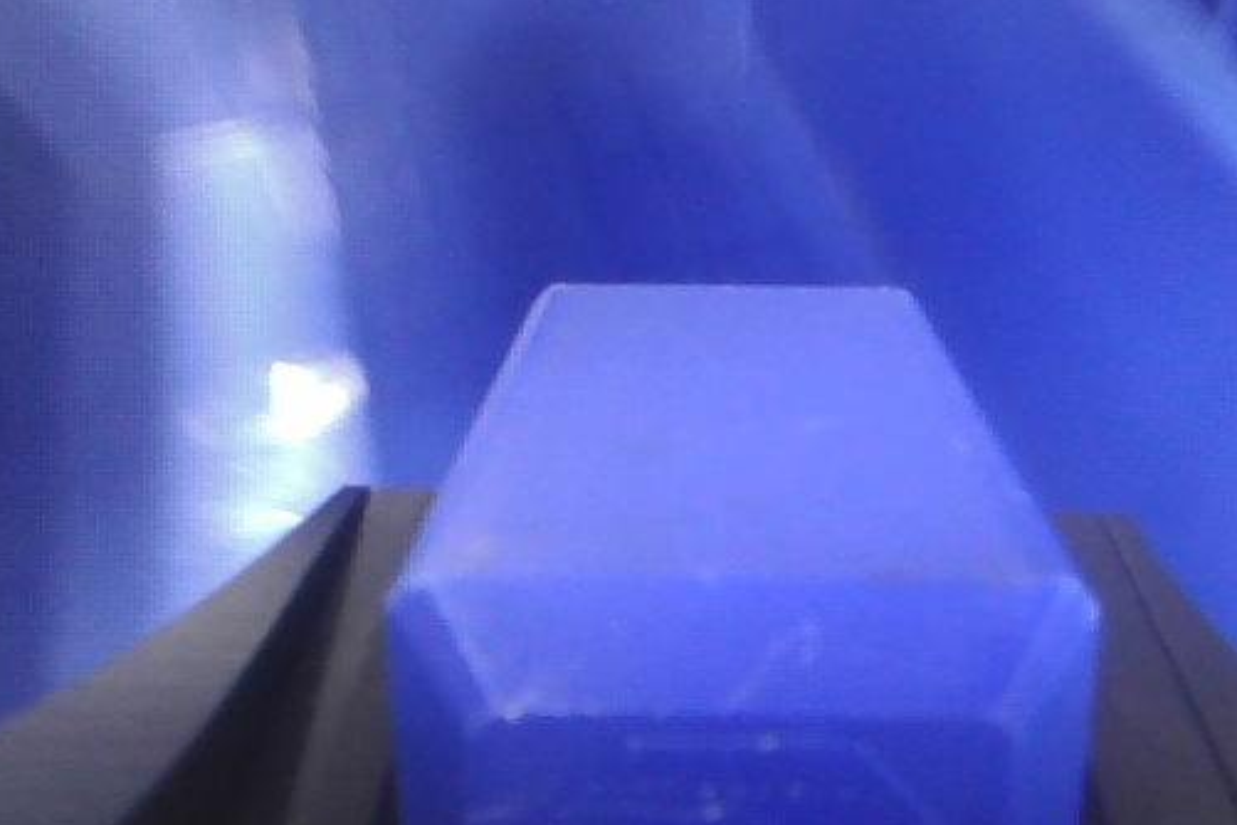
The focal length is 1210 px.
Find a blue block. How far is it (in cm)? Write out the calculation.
Location: (744, 616)
Edges: (391, 627), (1095, 627)
Size in pixels = 1095 - 391 = 704 px
Real size ≈ 4.2 cm
Distance from the camera = focal length × real size / size in pixels = 1210 × 4.2 / 704 = 7.2 cm
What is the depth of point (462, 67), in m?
0.501
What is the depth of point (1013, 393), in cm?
35.8
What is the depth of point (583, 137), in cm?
48.9
